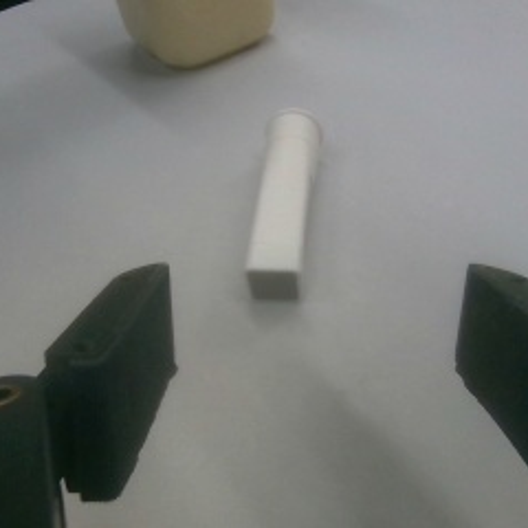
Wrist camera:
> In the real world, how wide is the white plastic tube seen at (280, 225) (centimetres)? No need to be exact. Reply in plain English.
That'd be about 2 cm.
